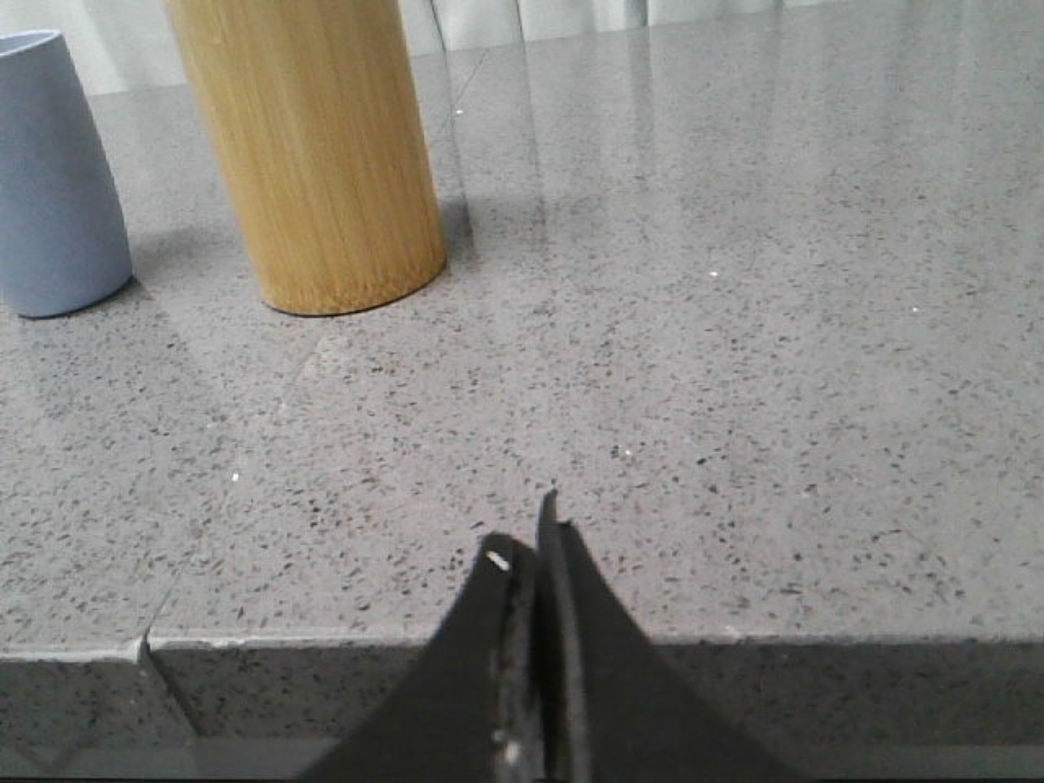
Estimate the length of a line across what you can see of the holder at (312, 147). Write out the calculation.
Actual size ≈ 7.7 cm
Opposite edges: (219, 165), (422, 124)
Size in the image = √((422 − 219)² + (165 − 124)²) = 207 px
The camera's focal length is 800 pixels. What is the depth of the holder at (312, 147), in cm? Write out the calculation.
Distance from the camera = focal length × actual size / size in the image = 800 × 7.7 / 207 = 29.8 cm
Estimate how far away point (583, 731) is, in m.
0.068
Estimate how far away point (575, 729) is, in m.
0.068
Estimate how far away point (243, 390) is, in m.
0.280
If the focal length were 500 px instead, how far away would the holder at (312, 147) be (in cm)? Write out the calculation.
Distance from the camera = focal length × actual size / size in the image = 500 × 7.7 / 207 = 18.6 cm
